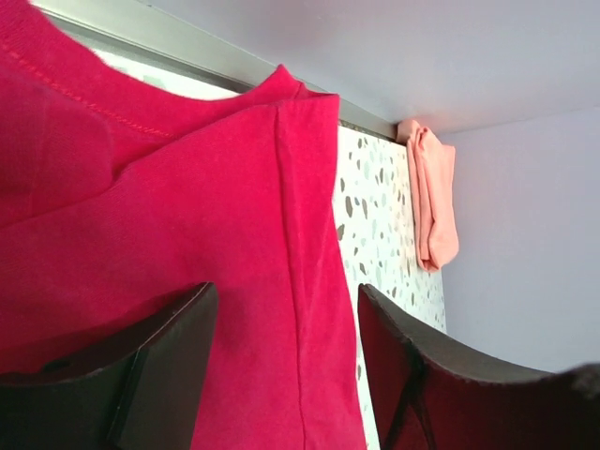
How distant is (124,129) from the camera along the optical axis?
0.127 metres

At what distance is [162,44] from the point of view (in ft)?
0.524

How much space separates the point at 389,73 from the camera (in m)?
0.331

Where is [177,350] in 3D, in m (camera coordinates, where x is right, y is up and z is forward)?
(-0.034, -0.032, 0.096)

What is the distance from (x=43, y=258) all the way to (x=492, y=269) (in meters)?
0.762

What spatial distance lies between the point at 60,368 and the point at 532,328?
810mm

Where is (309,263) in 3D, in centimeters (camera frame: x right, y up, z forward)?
(0.2, -2.2, 22.1)

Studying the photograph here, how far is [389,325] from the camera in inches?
3.78

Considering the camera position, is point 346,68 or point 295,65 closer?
point 295,65

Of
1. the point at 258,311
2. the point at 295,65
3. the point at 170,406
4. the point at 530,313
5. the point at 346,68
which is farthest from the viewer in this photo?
the point at 530,313

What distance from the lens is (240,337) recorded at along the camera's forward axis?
17.1 cm

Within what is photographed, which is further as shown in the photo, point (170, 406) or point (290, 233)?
point (290, 233)

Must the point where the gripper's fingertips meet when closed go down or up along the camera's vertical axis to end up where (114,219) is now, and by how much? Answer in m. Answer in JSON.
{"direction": "up", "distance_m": 0.027}

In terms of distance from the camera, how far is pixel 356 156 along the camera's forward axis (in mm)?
341

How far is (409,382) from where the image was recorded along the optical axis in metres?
0.074

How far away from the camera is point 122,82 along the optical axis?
12.6 centimetres

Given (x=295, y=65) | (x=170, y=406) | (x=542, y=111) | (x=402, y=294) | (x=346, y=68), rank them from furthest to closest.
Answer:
(x=542, y=111), (x=402, y=294), (x=346, y=68), (x=295, y=65), (x=170, y=406)

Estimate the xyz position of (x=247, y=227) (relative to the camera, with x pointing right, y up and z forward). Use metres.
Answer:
(-0.028, 0.000, 0.175)

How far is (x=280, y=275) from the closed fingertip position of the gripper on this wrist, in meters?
0.052

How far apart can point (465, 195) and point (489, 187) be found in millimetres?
46

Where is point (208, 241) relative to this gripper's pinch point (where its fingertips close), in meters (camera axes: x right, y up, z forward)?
(-0.033, 0.019, 0.005)

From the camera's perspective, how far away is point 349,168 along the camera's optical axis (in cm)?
32.2

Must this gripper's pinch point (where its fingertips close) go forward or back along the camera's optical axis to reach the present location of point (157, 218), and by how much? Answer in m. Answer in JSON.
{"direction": "back", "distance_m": 0.018}

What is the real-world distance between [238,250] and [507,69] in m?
0.366

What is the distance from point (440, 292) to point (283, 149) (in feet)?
1.922

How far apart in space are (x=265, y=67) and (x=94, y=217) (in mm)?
172

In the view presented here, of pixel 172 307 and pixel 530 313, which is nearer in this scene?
pixel 172 307
